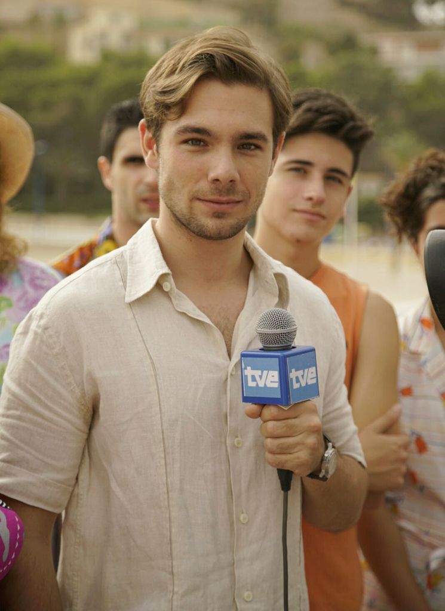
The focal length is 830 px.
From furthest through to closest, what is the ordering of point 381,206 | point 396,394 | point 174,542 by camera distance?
point 381,206, point 396,394, point 174,542

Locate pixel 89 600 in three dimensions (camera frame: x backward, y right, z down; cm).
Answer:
(-204, -33, 73)

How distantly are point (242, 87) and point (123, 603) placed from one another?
1.32 m

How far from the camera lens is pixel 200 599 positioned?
1.99 metres

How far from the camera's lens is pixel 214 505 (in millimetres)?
2023

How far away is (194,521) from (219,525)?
2.7 inches

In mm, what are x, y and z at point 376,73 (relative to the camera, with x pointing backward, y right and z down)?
(-69375, 12870, -19506)

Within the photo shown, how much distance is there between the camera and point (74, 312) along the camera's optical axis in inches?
78.9

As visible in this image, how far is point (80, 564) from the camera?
6.70 ft

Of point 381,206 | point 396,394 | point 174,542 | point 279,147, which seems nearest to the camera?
point 174,542

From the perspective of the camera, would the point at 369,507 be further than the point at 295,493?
Yes

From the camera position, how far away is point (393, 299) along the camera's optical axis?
28359mm

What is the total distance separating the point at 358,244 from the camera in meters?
54.2

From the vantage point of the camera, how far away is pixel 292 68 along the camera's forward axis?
72.4 m

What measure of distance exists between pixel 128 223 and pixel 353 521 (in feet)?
6.40

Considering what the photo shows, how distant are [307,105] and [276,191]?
1.14ft

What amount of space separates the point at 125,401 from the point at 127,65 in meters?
74.2

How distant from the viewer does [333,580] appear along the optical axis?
8.73 ft

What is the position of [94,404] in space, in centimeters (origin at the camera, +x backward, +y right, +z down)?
(-203, -31, 24)

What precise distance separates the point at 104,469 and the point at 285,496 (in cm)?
45

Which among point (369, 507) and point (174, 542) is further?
point (369, 507)

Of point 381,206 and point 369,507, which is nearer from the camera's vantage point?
point 369,507

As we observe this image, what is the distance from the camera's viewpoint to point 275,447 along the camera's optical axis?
1.92 meters
